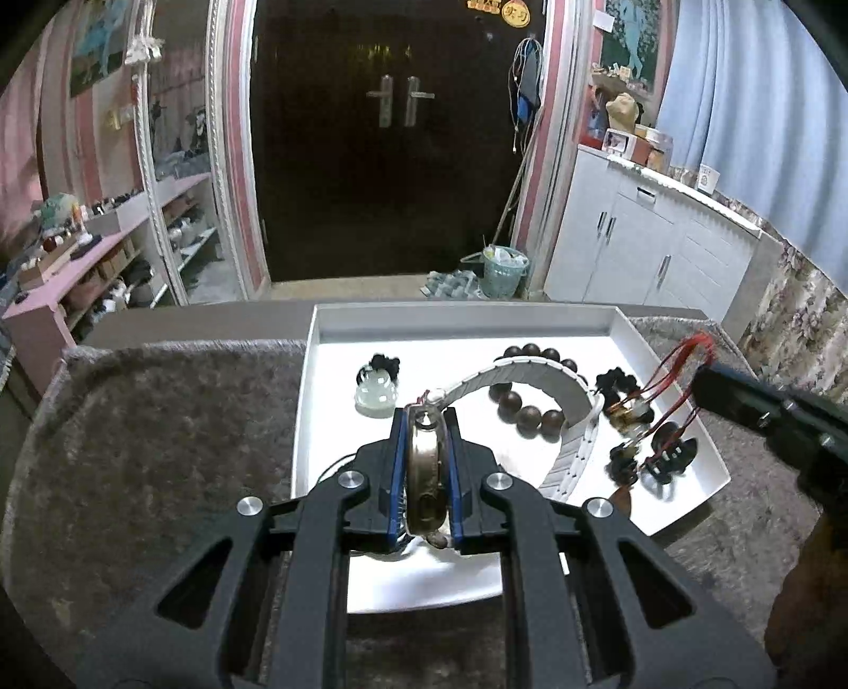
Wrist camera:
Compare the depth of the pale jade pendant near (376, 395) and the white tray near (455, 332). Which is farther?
That would be the white tray.
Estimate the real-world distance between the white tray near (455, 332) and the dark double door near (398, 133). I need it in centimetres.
Around 146.8 centimetres, point to point.
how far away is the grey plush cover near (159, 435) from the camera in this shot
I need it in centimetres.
Somewhere near 19.2 centimetres.
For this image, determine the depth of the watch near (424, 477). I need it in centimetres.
Close to 9.1 centimetres.
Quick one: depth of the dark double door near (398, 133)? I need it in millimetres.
It's about 1377 millimetres away.
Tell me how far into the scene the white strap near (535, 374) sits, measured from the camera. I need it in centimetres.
12.5 centimetres, roughly.
